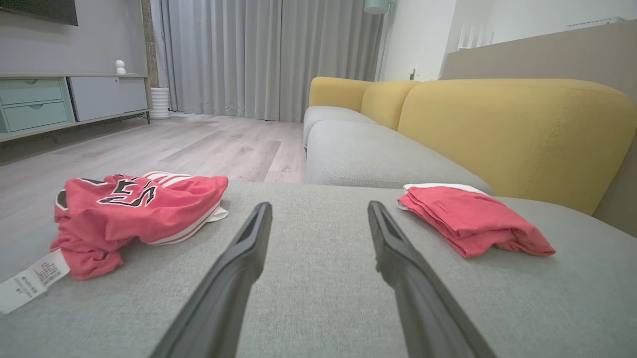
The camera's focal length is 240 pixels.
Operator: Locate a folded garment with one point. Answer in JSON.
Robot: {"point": [468, 219]}
